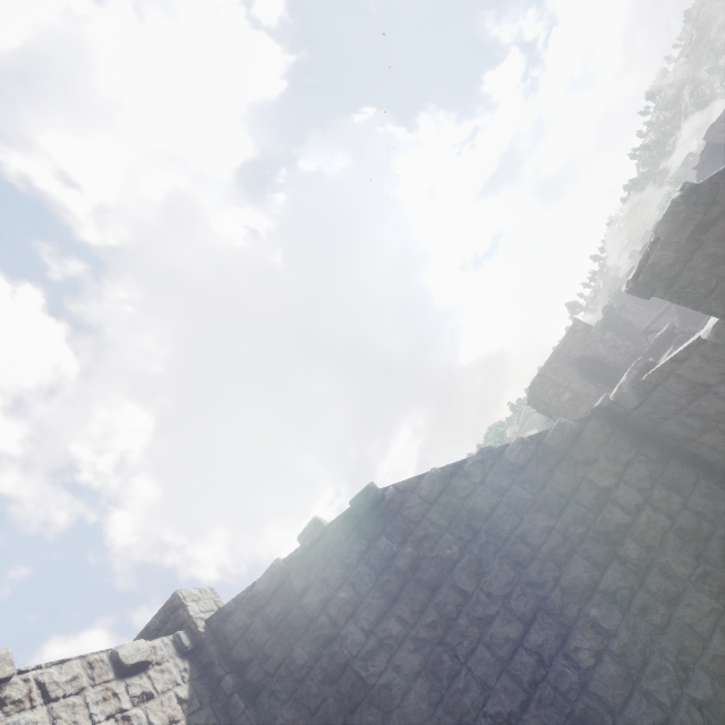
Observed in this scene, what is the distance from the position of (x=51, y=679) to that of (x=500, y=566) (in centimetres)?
690

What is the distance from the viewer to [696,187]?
333 cm

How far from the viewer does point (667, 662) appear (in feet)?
17.8

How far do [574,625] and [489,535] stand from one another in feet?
5.74

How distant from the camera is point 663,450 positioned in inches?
270

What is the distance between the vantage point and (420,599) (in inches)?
262

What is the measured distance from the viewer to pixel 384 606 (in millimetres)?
6750

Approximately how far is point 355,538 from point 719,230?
7.24 metres

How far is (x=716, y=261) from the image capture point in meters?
3.52

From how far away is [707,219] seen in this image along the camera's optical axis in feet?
10.8

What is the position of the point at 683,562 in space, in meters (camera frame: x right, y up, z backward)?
(5.28, -3.29, -5.96)

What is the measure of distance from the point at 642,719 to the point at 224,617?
722cm

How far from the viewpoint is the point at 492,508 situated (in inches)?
279

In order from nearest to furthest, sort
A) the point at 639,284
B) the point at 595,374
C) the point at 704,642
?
1. the point at 639,284
2. the point at 704,642
3. the point at 595,374

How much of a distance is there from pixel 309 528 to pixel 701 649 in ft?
22.0

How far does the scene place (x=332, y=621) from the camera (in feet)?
22.5

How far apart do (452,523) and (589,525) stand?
2415 mm

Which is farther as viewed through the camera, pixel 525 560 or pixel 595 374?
pixel 595 374

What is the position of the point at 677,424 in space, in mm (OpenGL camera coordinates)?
(5416, -1060, -6223)

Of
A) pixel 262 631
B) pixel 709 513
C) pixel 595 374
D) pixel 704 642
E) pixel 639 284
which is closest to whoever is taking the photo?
pixel 639 284

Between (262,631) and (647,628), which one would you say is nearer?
(647,628)

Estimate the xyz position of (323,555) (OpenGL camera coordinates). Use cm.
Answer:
(-81, -399, -750)

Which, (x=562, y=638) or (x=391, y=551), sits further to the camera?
(x=391, y=551)
